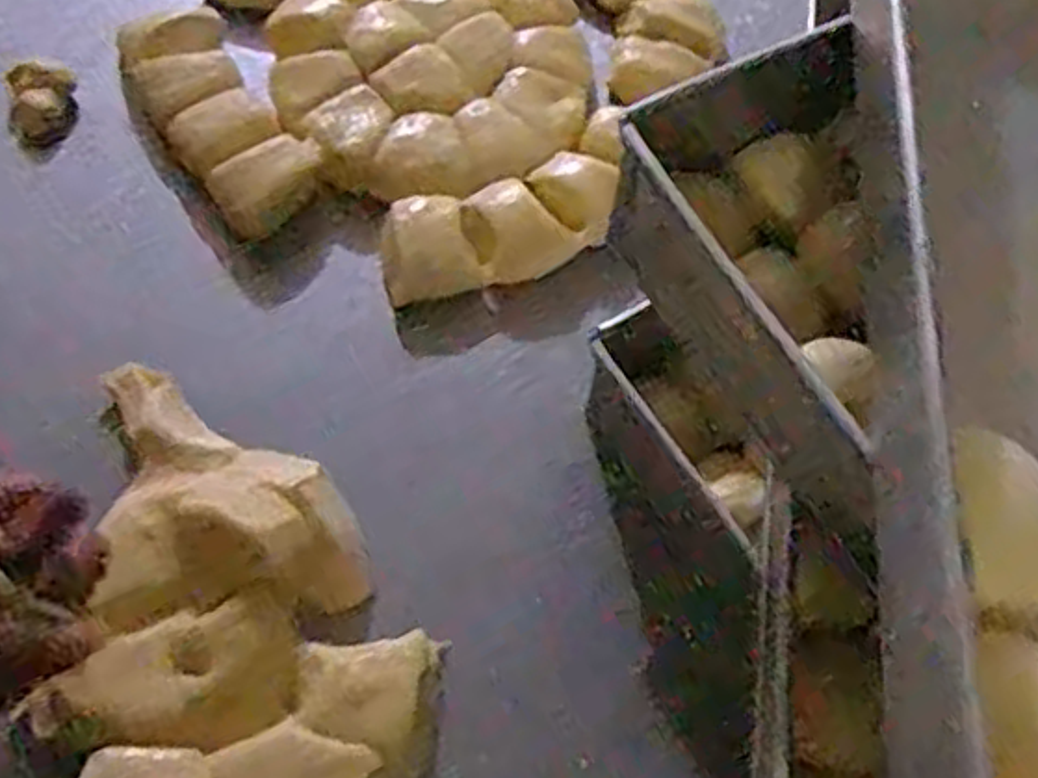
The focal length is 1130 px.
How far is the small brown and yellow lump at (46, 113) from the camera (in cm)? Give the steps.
Edge pixels: (37, 59), (37, 154)
Real size ≈ 4.8 cm
Apparent size = 154 − 59 = 95 px
Depth = focal length × real size ÷ apparent size = 1130 × 4.8 ÷ 95 = 57.1 cm
